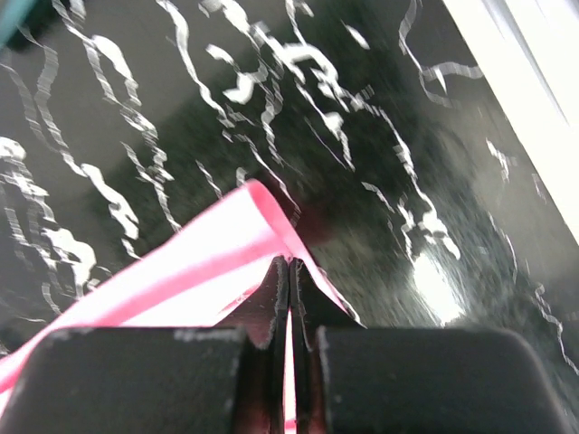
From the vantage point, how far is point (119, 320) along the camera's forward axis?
9.39 inches

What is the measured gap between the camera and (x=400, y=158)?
0.561 ft

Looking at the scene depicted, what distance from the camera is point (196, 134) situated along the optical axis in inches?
7.61

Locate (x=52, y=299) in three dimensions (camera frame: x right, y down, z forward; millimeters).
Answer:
(-174, 57, 253)

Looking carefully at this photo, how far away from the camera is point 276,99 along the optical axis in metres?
0.18

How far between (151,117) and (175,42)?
4.2 centimetres

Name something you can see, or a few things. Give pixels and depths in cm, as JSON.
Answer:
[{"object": "white strip", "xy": [534, 63], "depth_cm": 14.9}, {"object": "pink shirt", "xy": [195, 267], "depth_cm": 20.6}]

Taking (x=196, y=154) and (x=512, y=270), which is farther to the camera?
(x=196, y=154)

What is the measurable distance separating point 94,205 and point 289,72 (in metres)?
0.15

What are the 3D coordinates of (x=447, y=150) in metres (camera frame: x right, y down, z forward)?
(0.072, -0.033, 0.165)

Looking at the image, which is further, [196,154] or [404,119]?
[196,154]

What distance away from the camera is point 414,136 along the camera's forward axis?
0.17 metres

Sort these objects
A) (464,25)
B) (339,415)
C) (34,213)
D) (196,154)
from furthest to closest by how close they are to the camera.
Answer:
(34,213), (196,154), (464,25), (339,415)

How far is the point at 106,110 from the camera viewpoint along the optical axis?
0.20 meters

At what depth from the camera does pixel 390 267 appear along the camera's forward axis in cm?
18.6

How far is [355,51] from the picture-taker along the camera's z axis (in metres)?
0.16

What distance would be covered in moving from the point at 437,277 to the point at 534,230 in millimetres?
49

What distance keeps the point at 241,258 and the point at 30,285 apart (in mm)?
176
